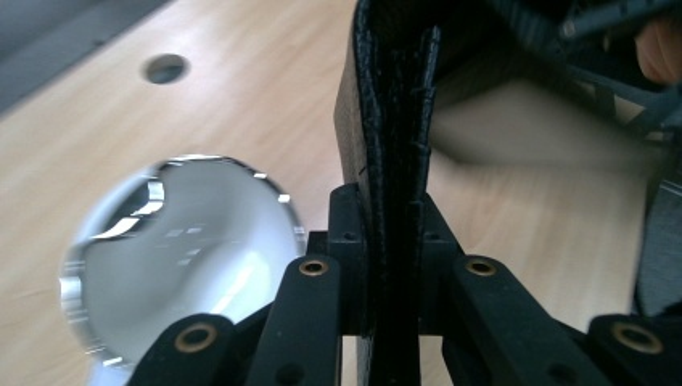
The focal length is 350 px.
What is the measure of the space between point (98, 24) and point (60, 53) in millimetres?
173

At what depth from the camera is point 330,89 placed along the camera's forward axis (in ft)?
1.28

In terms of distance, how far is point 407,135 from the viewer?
0.261 feet

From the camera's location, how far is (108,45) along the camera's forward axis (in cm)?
40.9

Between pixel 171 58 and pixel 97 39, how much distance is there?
1.12 m

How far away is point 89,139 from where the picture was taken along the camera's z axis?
345mm

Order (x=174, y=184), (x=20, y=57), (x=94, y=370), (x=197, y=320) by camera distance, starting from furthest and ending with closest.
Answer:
(x=20, y=57), (x=94, y=370), (x=174, y=184), (x=197, y=320)

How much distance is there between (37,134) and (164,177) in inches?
9.88

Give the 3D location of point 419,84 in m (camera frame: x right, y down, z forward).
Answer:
(0.017, -0.025, 0.079)

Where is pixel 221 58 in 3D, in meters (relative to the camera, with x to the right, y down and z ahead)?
(-0.141, -0.158, 0.407)

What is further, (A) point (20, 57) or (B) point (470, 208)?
(A) point (20, 57)

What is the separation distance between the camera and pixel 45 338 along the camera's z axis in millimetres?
258

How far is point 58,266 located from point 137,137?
135 mm

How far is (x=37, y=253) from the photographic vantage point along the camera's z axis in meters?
0.29

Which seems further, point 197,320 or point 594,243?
point 594,243

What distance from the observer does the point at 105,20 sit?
1264 mm

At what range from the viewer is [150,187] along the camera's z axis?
0.639 ft
